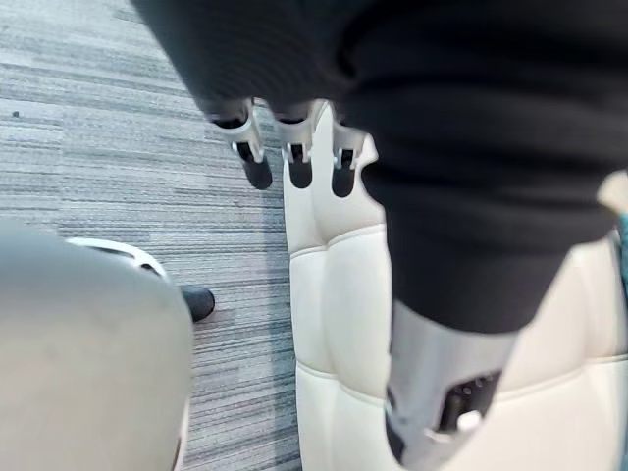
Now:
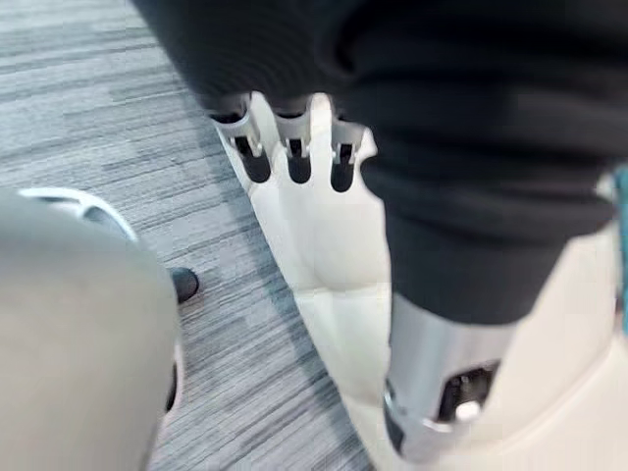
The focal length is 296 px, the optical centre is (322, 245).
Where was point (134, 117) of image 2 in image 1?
[217, 156]
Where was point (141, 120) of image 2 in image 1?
[222, 160]
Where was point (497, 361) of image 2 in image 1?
on the gripper
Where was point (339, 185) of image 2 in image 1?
on the gripper
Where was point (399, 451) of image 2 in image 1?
on the gripper
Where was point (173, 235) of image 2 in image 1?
[207, 268]
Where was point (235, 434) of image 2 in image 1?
out of view
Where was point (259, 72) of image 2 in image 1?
on the gripper
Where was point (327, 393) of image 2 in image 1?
out of view
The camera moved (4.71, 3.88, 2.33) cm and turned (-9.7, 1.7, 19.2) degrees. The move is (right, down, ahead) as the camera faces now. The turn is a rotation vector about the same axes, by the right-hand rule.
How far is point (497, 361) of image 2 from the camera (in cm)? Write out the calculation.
Match in image 1: it moves with the camera, so can't triangulate
Depth: about 5.3 cm
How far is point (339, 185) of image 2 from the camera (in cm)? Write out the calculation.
Match in image 1: it moves with the camera, so can't triangulate
Depth: about 17.9 cm
